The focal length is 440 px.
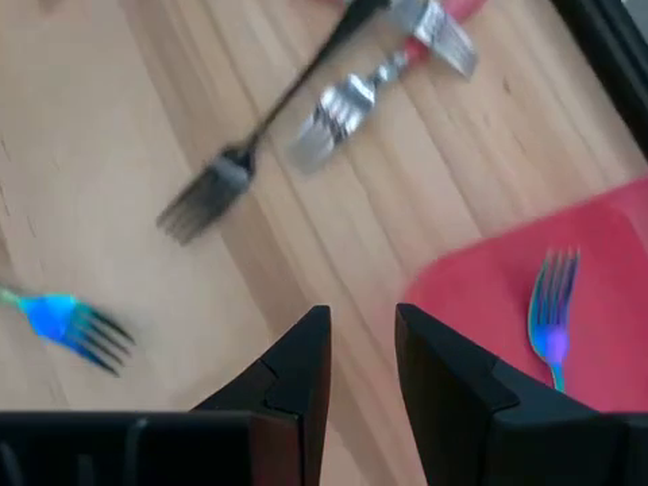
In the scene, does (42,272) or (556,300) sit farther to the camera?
(556,300)

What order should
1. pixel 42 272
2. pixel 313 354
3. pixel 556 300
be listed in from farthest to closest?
pixel 556 300, pixel 42 272, pixel 313 354

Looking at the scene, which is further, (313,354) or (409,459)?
(409,459)

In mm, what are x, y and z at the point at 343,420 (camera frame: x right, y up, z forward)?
(11, -99, 243)

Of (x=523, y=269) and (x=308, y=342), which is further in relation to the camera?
(x=523, y=269)

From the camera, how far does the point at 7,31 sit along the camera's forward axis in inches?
10.42

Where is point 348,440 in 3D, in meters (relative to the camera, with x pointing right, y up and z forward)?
(0.014, -0.110, 0.242)

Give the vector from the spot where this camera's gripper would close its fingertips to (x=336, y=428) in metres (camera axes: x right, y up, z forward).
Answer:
(-0.004, -0.084, 0.133)

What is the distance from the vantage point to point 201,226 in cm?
25.3

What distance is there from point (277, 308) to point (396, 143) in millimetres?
126

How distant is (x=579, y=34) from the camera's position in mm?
299

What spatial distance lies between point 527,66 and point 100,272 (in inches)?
11.85

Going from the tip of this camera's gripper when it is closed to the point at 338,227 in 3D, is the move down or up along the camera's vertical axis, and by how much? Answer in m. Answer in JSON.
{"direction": "up", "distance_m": 0.028}

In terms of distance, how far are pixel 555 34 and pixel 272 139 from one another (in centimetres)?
21.3

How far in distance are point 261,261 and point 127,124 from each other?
115mm

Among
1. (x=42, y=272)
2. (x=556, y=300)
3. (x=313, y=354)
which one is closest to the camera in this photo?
(x=313, y=354)

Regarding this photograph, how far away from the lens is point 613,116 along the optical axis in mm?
296

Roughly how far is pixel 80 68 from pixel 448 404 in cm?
28.9

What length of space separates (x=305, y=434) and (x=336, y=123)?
21.7cm

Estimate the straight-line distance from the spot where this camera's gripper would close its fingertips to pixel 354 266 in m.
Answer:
0.15

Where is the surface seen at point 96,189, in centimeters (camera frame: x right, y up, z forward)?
(-13.1, 3.1, 25.3)

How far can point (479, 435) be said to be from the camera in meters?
0.06

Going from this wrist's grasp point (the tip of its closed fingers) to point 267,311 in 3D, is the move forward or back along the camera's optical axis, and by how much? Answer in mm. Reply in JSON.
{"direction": "forward", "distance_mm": 141}

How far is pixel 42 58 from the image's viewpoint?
0.26 meters

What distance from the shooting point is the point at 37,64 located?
0.26 metres

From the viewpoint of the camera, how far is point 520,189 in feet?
0.92

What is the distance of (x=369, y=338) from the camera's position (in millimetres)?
253
